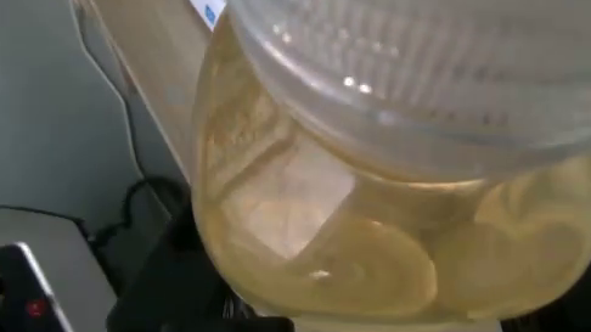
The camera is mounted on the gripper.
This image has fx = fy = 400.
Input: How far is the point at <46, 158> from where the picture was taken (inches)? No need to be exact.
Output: I'd estimate 43 inches.
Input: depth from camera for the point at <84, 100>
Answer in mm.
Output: Maybe 1171 millimetres.
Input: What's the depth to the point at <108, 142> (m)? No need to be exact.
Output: Roughly 1.14 metres from the viewpoint.
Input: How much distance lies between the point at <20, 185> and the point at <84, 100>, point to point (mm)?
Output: Roughly 287 millimetres.
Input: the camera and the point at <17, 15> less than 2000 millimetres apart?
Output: yes
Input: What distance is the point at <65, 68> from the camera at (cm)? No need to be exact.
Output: Depth: 120 centimetres.
